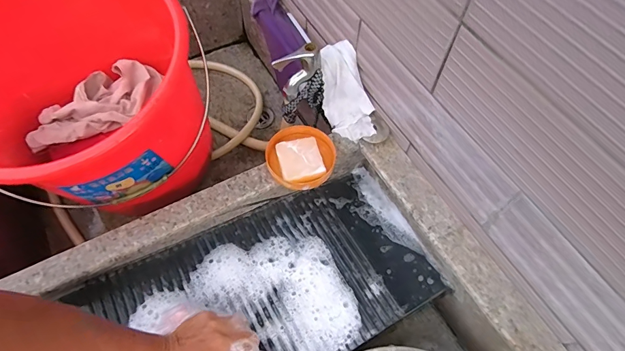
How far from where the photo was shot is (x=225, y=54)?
950mm

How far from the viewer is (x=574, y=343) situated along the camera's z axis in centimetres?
42.6

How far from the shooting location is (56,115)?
62.5cm

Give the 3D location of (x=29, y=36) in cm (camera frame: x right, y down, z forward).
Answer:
(-44.9, -22.1, 60.8)

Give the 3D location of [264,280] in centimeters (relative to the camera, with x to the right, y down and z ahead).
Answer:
(-6.7, 14.8, 53.7)

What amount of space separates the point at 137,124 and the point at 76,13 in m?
0.322

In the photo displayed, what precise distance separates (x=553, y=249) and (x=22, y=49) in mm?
793

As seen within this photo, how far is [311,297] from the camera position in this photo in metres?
0.533

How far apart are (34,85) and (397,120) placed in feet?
2.000

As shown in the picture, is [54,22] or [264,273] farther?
[54,22]

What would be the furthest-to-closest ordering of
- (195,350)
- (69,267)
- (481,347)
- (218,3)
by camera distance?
(218,3), (481,347), (69,267), (195,350)

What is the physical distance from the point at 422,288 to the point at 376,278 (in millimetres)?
71

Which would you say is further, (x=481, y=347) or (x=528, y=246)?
(x=481, y=347)

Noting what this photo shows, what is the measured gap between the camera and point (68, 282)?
0.460 m

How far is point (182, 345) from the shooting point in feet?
1.384

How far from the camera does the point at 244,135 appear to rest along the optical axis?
2.614ft

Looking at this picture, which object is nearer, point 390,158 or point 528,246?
point 528,246

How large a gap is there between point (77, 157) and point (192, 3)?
1.759ft

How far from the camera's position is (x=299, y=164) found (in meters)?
0.528

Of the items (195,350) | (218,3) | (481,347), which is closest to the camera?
(195,350)

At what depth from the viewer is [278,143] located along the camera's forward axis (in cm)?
54.7

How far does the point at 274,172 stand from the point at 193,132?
0.146m

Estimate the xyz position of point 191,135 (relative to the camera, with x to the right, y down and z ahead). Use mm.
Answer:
(-180, -60, 571)
